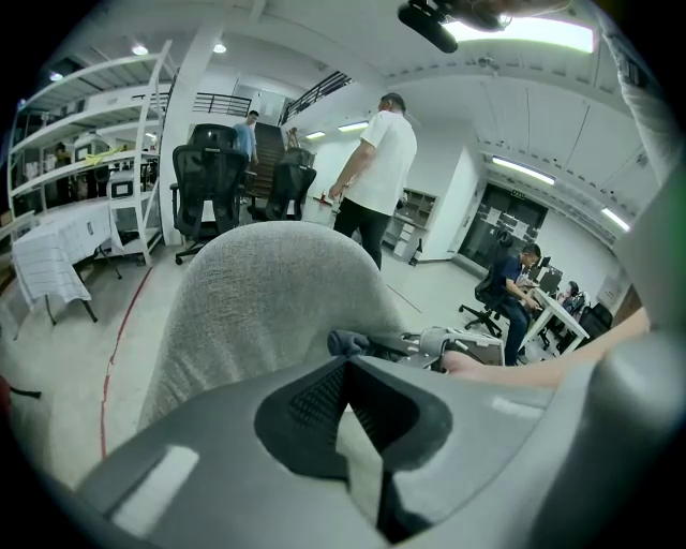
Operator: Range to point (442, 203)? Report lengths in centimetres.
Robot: around 236.3 cm
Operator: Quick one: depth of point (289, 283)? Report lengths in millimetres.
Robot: around 209 mm
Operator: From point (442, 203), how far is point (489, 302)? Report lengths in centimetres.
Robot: around 182.5 cm
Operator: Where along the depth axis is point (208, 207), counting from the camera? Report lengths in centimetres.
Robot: around 89.8 cm
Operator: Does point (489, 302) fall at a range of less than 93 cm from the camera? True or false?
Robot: false
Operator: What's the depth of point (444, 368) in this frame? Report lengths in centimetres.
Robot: around 14.8 cm
